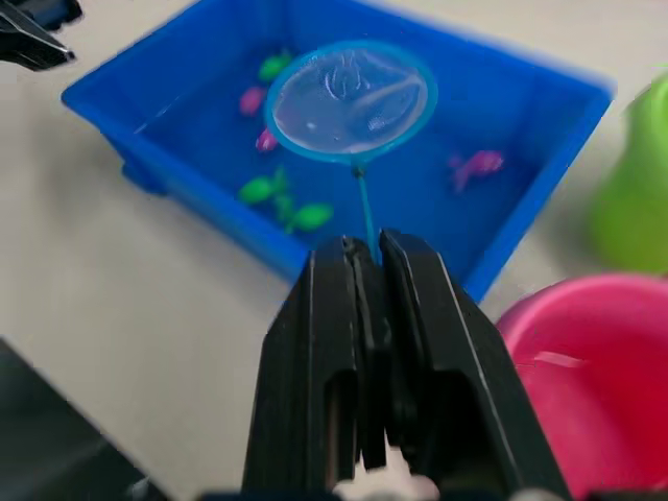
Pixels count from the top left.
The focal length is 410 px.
From where the picture was taken, the surface at (603, 249) is about 26 cm away.
From where the picture was taken, the surface at (436, 272) is about 7 cm away.
From where the picture was taken, the surface at (344, 305) is about 6 cm away.
